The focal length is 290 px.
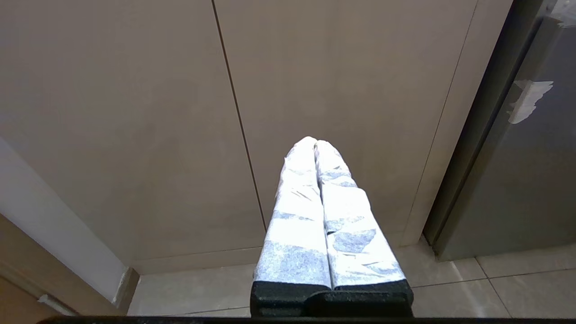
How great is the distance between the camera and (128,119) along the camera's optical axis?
0.626 meters

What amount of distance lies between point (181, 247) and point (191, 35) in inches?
27.33

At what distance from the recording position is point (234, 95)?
0.605m

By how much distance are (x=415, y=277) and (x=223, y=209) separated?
66.1 centimetres

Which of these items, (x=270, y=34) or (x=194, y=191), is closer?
(x=270, y=34)

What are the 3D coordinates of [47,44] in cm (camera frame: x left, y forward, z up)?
(42.4, 51.2, 21.3)

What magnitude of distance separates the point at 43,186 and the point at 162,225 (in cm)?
30.7

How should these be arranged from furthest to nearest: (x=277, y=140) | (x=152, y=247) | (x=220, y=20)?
(x=152, y=247)
(x=277, y=140)
(x=220, y=20)

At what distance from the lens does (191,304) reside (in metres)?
0.968

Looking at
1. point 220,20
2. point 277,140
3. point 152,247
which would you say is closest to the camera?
point 220,20

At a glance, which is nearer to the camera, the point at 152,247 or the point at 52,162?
the point at 52,162

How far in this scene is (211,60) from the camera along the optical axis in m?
0.551

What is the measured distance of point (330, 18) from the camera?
51.4 cm

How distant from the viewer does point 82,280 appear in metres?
0.830

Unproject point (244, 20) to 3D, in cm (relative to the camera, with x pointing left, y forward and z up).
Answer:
(7.5, 50.7, 25.3)

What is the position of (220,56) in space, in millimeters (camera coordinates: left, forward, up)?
(125, 547, 204)

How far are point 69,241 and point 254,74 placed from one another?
70.0cm

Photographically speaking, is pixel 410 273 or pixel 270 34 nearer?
pixel 270 34

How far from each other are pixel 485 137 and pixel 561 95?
0.508ft

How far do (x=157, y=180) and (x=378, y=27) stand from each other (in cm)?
61.9

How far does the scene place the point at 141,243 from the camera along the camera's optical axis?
933 mm

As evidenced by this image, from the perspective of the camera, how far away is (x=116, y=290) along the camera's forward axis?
0.961 meters

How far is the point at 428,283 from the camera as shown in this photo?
936 mm
